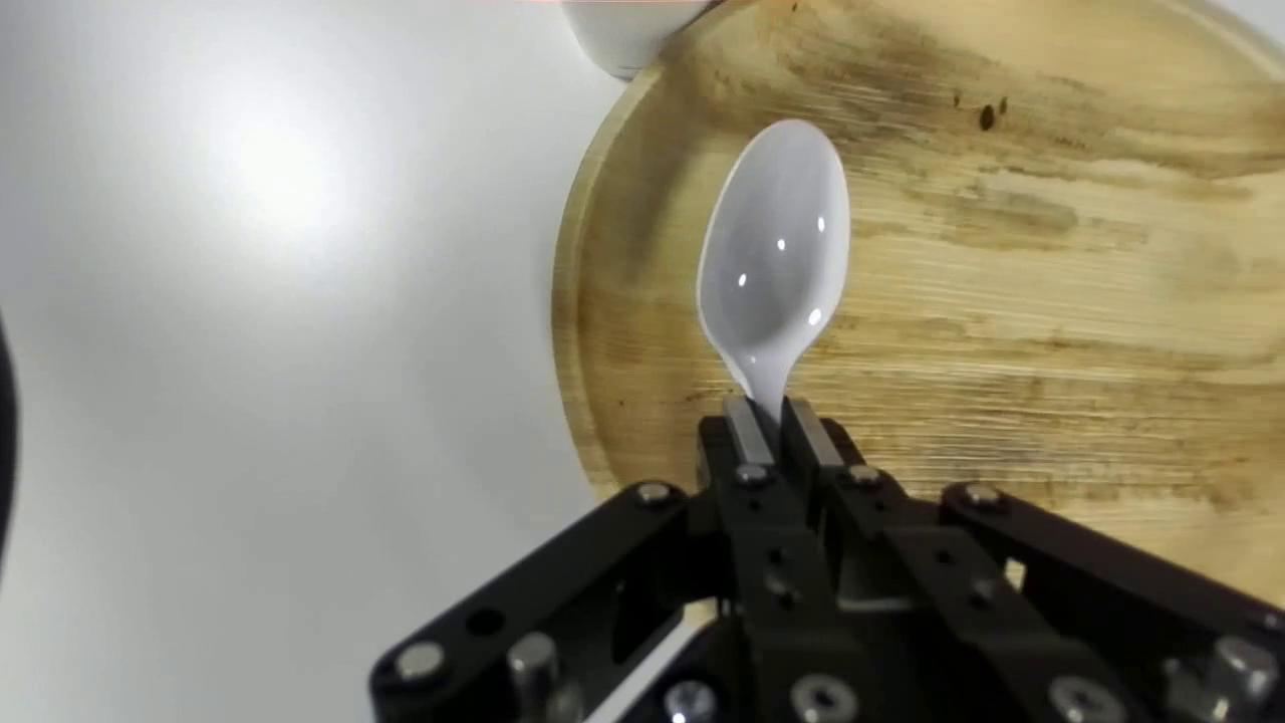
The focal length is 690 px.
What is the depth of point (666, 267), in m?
0.25
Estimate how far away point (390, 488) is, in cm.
24.6
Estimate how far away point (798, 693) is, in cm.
6.9
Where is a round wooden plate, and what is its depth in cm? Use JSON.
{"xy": [1046, 359], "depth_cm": 23.0}
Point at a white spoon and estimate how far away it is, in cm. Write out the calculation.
Location: (774, 254)
Edges: (704, 244), (842, 290)
Span in the image = sqrt((842 - 704)**2 + (290 - 244)**2) = 145 px
Real span ~ 3.6 cm
Distance from the camera = focal length * real span / span in the image = 690 * 3.6 / 145 = 17.1 cm
